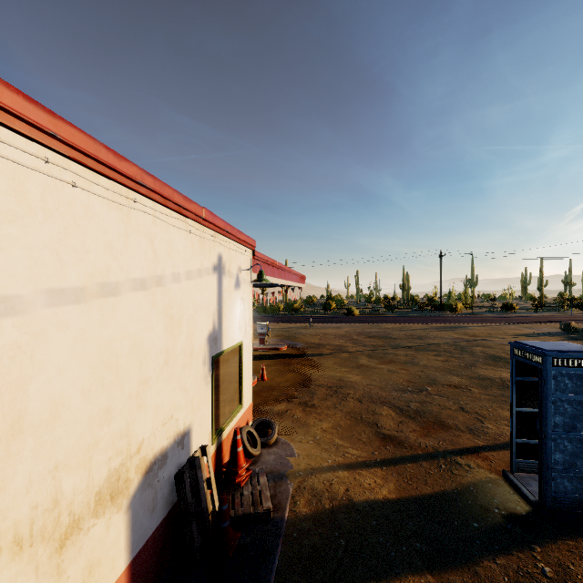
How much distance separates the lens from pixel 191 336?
4492 millimetres

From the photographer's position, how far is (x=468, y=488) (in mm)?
5480

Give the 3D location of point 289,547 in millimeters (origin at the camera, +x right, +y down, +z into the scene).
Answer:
(-33, 3742, 4254)

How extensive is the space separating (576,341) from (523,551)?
2090cm

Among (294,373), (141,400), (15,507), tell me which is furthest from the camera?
(294,373)

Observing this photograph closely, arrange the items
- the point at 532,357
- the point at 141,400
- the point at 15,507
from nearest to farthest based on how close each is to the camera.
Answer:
the point at 15,507, the point at 141,400, the point at 532,357

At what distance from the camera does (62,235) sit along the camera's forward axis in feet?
7.76

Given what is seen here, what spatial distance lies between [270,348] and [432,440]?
12.0m

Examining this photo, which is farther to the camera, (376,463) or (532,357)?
(376,463)

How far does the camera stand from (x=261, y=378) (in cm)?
1215

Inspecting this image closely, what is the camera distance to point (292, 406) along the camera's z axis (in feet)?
30.7

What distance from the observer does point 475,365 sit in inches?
541

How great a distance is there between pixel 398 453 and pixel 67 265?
7205 millimetres

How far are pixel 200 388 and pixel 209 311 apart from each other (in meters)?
1.28

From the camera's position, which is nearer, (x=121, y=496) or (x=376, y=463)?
(x=121, y=496)

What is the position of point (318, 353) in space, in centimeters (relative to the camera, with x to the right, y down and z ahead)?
(158, 368, 1717)

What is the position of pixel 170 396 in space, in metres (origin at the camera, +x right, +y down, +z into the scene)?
(-1.62, 1.42, 3.92)

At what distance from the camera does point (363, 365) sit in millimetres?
14352

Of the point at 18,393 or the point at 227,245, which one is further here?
the point at 227,245

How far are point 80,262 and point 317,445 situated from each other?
6.46 metres

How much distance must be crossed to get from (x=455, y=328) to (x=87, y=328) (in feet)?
89.5

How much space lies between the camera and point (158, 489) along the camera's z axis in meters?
3.64

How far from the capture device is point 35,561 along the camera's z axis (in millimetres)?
2156
